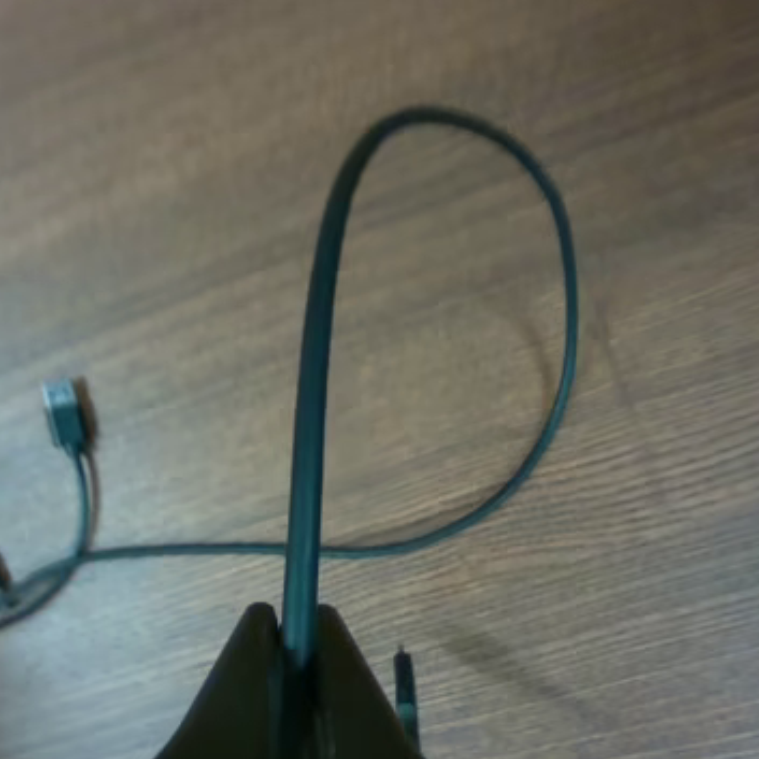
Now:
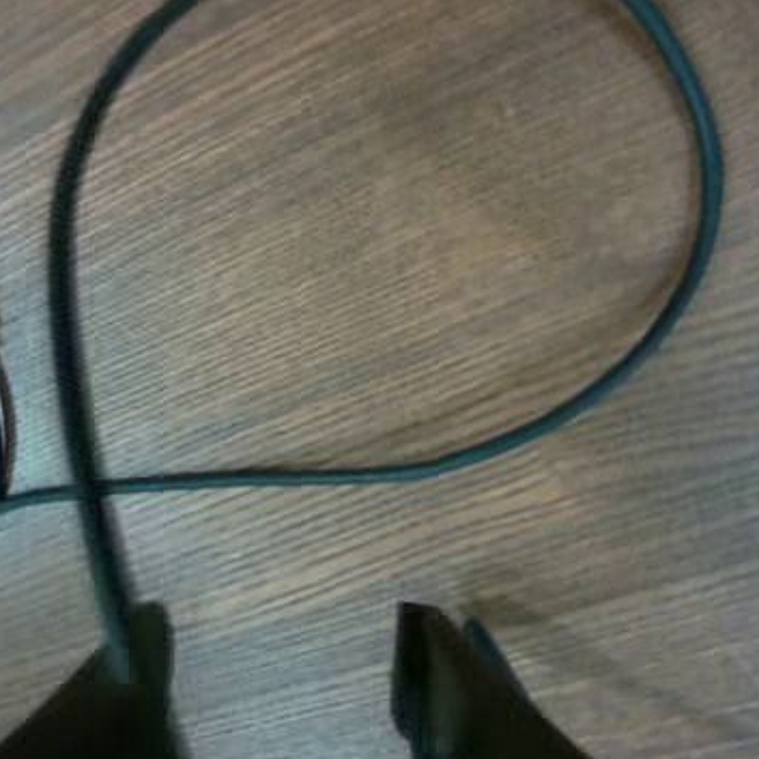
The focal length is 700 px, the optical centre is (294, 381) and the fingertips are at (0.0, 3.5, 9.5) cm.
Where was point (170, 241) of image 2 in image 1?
[224, 394]
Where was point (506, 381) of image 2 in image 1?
[436, 499]
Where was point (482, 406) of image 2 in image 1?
[420, 515]
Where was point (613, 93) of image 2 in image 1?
[505, 328]
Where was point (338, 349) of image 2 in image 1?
[328, 472]
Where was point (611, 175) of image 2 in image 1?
[502, 376]
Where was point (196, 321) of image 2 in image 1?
[235, 447]
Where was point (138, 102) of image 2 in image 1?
[212, 305]
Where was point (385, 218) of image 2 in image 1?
[365, 391]
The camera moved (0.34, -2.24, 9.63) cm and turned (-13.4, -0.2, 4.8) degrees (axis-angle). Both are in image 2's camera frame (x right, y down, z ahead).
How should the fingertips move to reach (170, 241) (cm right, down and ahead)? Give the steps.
Same point in image 1: (224, 394)
Lens distortion: small
Without the rotation = (224, 394) rotated by (13.4, 0.2, -4.8) degrees = (219, 234)
Parallax in x = 219 − 170 = 49 px
Pixels from centre = 219 − 294 = -75 px
Depth = (focal length × move right − pixels from centre × move ahead) / parallax = (700 × 0.34 − (-75) × 9.63) / 49 = (238 − (-722.25)) / 49 = 960.25 / 49 = 19.6 cm
Right of the camera = (x − centre x) × depth / focal length = (170 − 294) × 19.6 / 700 = -3.5 cm
Down from the camera = (y − centre y) × depth / focal length = (241 − 381) × 19.6 / 700 = -3.9 cm
Offset = (right, down, depth) − fingertips = (-3.5, -3.9, 19.6) − (0.0, 3.5, 9.5) = (-3.5, -7.4, 10.1) cm
Between the fingers? no
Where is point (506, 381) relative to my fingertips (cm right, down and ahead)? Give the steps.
Same point in image 1: (436, 499)
Lens distortion: small
Without the rotation = (436, 499) rotated by (13.4, 0.2, -4.8) degrees = (440, 322)
Parallax in x = 440 − 506 = -66 px
Pixels from centre = 440 − 294 = 146 px
Depth = (focal length × move right − pixels from centre × move ahead) / parallax = (700 × 0.34 − 146 × 9.63) / (-66) = (238 − 1405.98) / (-66) = -1167.98 / (-66) = 17.7 cm
Right of the camera = (x − centre x) × depth / focal length = (506 − 294) × 17.7 / 700 = 5.4 cm
Down from the camera = (y − centre y) × depth / focal length = (381 − 381) × 17.7 / 700 = 0.0 cm
Offset = (right, down, depth) − fingertips = (5.4, 0.0, 17.7) − (0.0, 3.5, 9.5) = (5.4, -3.5, 8.2) cm
Between the fingers? no
